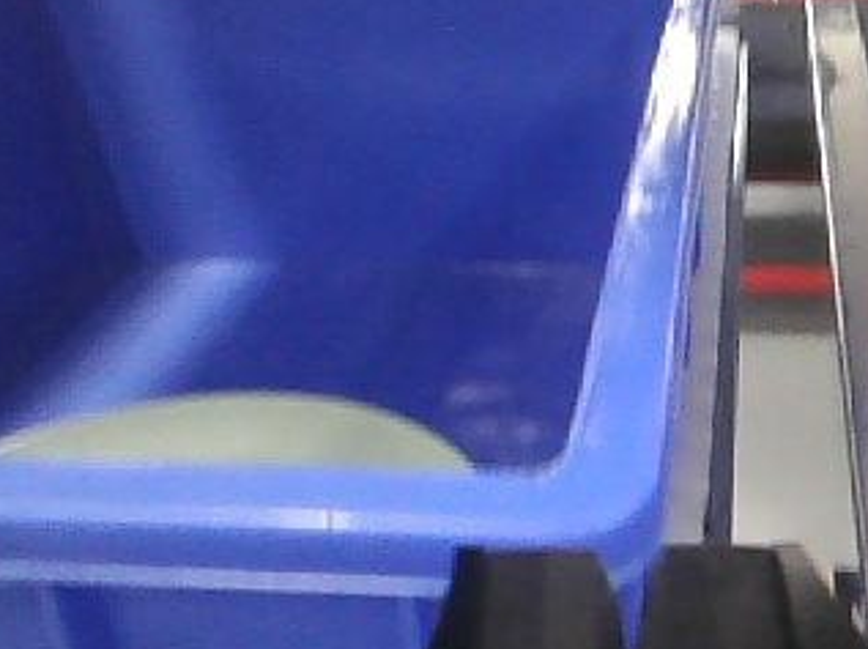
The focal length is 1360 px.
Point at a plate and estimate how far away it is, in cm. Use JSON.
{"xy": [217, 436], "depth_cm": 50.5}
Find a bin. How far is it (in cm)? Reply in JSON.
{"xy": [165, 483], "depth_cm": 24.5}
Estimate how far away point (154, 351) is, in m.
0.642
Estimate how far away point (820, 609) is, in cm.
10.9
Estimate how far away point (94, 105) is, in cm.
69.7
